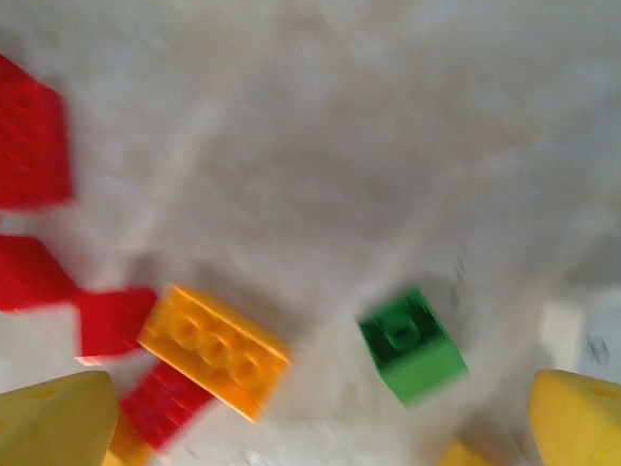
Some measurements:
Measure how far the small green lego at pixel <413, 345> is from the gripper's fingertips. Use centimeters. Approx. 8.6 centimeters.
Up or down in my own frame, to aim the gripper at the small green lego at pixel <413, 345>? Down.
